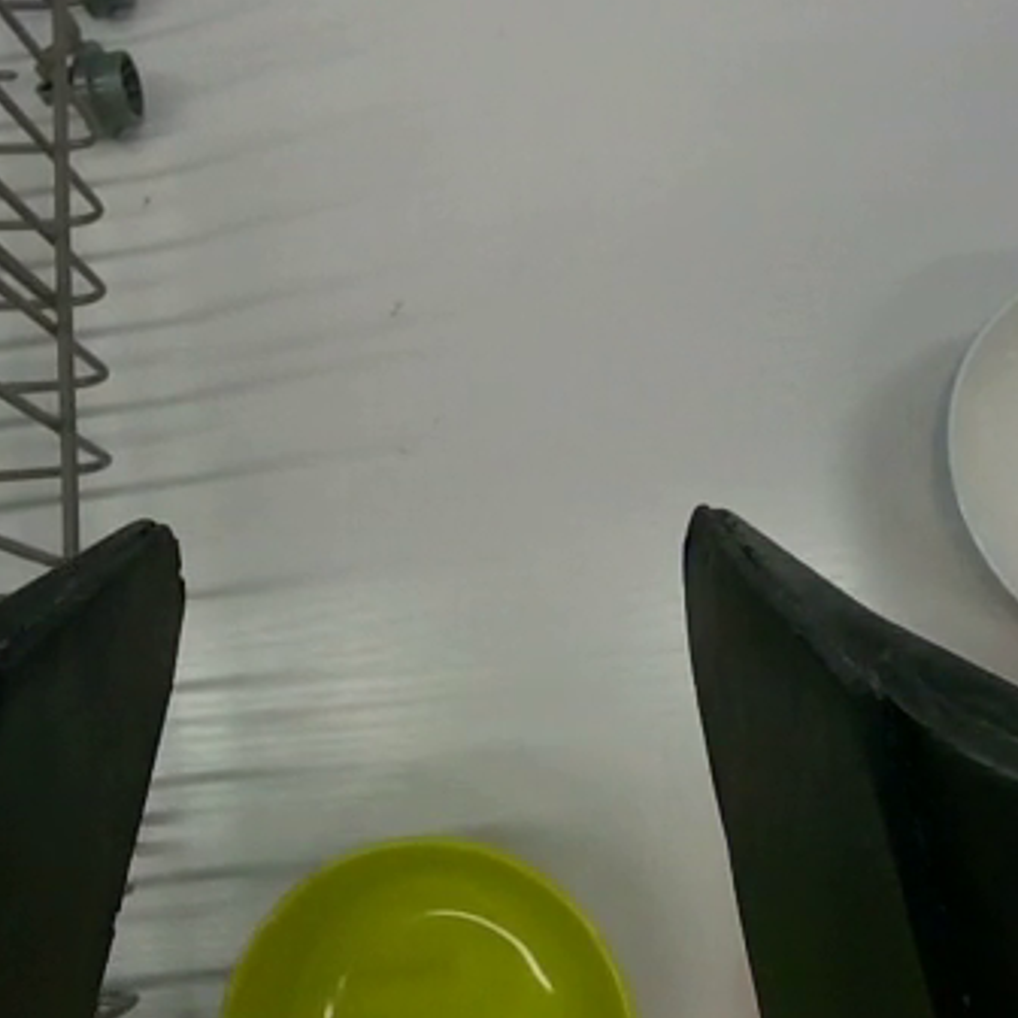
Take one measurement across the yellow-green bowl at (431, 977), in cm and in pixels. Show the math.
Real size: about 10.3 cm
Edges: (234, 972), (619, 972)
Apparent size = 619 - 234 = 385 px
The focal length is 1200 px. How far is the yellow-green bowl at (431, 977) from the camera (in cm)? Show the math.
Distance from the camera = focal length * real size / apparent size = 1200 * 10.3 / 385 = 32.1 cm
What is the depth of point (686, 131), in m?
0.428
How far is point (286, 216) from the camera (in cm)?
43.1
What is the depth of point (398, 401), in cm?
40.8
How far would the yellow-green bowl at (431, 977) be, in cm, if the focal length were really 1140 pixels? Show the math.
Distance from the camera = focal length * real size / apparent size = 1140 * 10.3 / 385 = 30.5 cm
